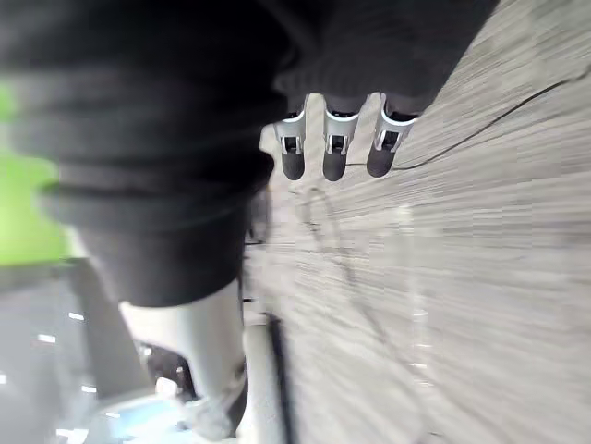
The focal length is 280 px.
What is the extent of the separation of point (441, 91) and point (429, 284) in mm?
508

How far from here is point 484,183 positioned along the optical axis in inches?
24.87

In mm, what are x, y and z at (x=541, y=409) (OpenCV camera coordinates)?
(534, 373, 572)

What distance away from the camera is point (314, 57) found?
11.5 centimetres

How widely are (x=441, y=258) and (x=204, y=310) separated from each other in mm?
747

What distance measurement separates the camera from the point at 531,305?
569 millimetres

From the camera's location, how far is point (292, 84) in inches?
4.90

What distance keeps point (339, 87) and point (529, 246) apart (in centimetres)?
65.2

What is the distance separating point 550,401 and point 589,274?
0.281 meters

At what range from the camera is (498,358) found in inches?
25.14

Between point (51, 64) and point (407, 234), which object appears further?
point (407, 234)

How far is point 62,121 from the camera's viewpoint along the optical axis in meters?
0.094

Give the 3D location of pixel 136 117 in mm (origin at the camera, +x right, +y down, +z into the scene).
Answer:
(-51, -39, 94)

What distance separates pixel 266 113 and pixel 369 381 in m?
1.251

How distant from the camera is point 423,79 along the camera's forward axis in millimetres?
137

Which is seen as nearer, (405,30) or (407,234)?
(405,30)

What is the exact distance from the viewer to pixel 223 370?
18.2 cm

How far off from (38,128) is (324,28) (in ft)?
0.354

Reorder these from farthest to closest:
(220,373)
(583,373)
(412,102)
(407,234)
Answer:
(407,234) > (583,373) > (220,373) > (412,102)

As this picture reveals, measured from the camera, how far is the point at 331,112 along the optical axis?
0.541 ft

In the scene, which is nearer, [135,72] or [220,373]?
[135,72]

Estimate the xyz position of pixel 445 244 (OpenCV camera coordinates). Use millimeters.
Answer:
(414, 33, 734)

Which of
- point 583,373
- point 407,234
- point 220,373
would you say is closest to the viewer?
point 220,373
